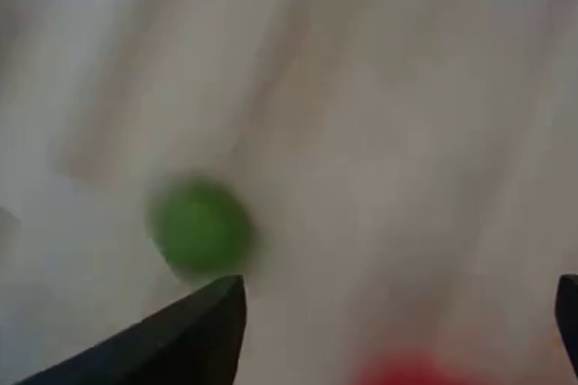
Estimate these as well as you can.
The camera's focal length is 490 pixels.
side offset from the fingertips to the green fruit at pixel (202, 231): left 8.3 cm
gripper advance needed to reach the green fruit at pixel (202, 231): 10.9 cm
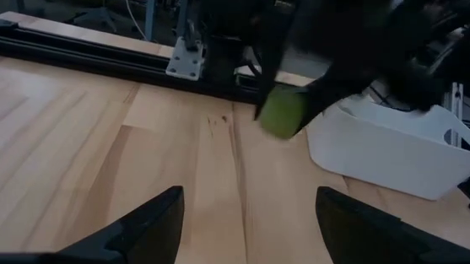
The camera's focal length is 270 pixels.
side offset from the fingertips to the white basket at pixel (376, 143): right 15.6 cm
gripper advance needed to reach the white basket: 19.8 cm
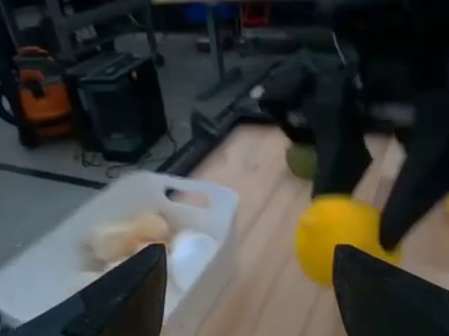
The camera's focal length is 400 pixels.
side offset from the fingertips to the yellow fruit at pixel (340, 219): right 5.1 cm
gripper advance needed to reach the yellow fruit at pixel (340, 219): 8.9 cm
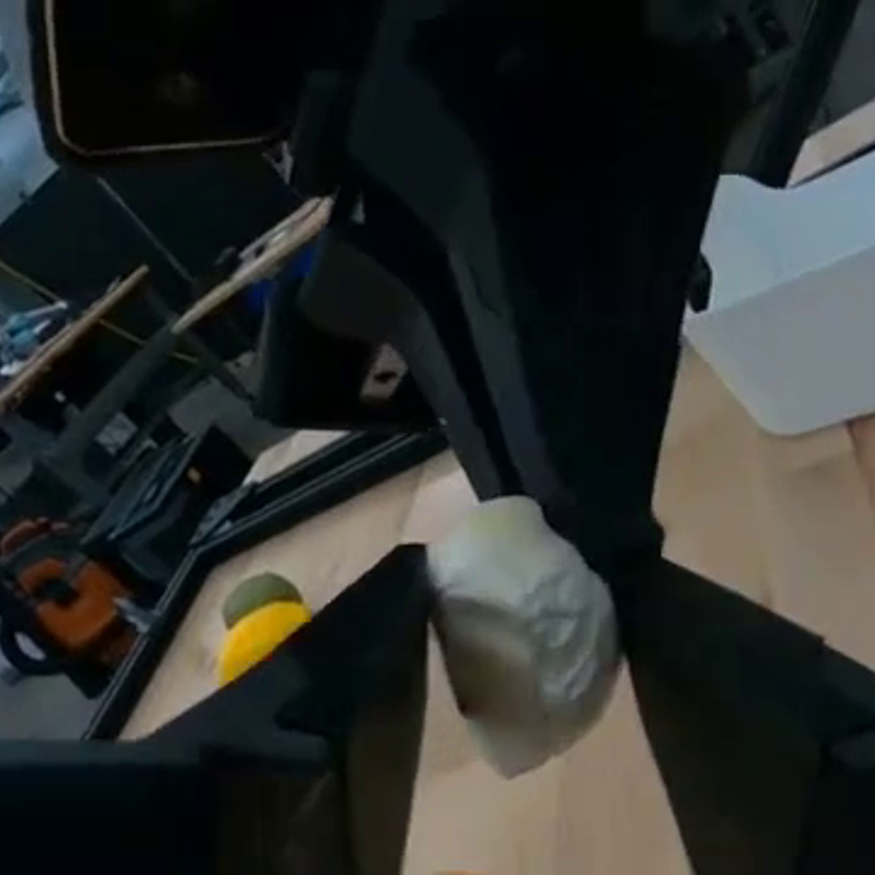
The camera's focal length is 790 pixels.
side offset from the fingertips to the green fruit: left 14.4 cm
gripper advance needed to reach the green fruit: 34.1 cm
